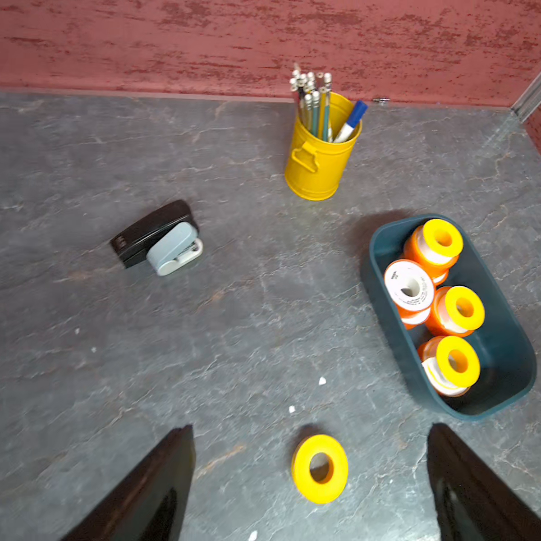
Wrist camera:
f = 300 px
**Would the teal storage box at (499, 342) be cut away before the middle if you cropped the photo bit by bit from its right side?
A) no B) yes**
B)

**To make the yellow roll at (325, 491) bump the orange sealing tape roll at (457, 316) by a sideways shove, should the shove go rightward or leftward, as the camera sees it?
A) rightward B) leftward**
A)

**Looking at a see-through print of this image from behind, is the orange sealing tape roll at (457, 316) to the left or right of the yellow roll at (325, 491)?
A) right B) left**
B)

